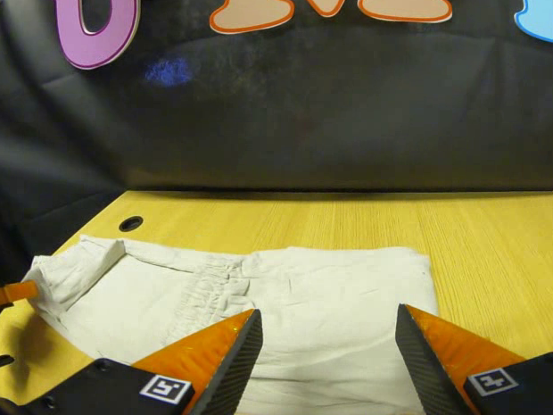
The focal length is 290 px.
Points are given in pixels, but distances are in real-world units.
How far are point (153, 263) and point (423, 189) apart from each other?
0.501 m

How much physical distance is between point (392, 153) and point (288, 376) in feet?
1.348

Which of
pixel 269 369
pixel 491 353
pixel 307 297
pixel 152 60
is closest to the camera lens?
pixel 491 353

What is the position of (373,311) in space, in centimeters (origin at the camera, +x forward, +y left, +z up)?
(26.4, -9.5, -12.3)

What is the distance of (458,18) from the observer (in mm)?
276

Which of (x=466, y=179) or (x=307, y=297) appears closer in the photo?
(x=307, y=297)

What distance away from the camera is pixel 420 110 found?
0.386m

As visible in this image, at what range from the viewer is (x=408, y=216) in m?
0.455

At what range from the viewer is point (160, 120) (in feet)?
1.634

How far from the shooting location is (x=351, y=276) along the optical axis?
0.315 metres

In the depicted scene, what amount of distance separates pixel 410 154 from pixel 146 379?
48.9 centimetres

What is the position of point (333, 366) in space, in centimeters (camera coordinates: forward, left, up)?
(21.8, -4.4, -16.4)

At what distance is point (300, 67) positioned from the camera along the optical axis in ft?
1.280

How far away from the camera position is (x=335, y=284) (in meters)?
0.309

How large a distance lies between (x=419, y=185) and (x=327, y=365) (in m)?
0.403

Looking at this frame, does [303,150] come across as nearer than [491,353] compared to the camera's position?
No

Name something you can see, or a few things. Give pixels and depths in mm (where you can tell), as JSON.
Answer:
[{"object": "gathered band", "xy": [208, 285]}, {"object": "trousers", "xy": [306, 302], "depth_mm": 294}]

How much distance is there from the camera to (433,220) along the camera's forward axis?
1.406 feet
